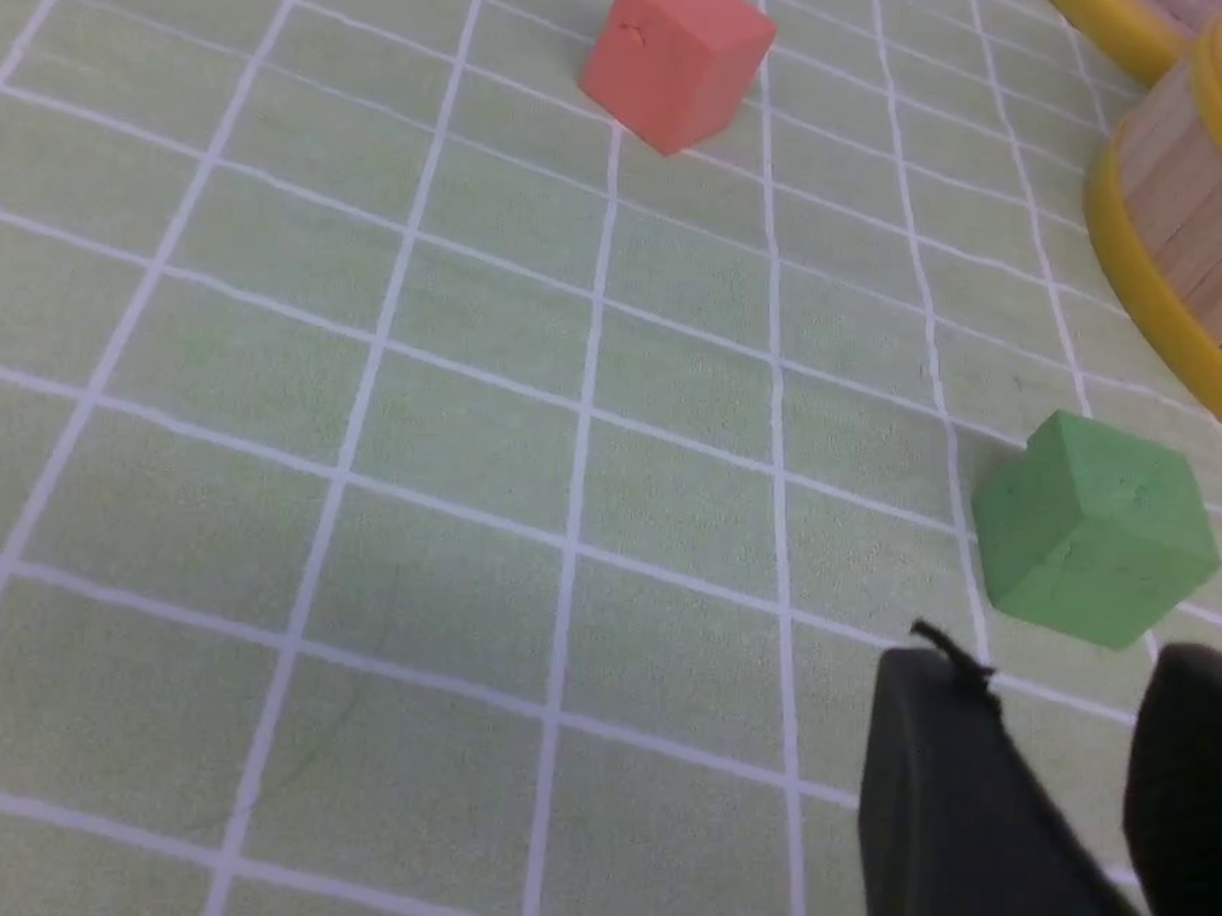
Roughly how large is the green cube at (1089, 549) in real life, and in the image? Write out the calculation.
Physical size ≈ 4.8 cm
Edges: (1061, 633), (1128, 433)
Apparent size = √((1128 - 1061)² + (633 - 433)²) = 211 px
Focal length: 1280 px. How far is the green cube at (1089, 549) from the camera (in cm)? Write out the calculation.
Distance from the camera = focal length × physical size / apparent size = 1280 × 4.8 / 211 = 29.1 cm
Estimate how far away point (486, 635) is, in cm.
23.6
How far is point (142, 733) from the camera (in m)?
0.201
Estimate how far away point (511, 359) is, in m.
0.288
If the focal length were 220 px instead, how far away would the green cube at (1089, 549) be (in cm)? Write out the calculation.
Distance from the camera = focal length × physical size / apparent size = 220 × 4.8 / 211 = 5.0 cm
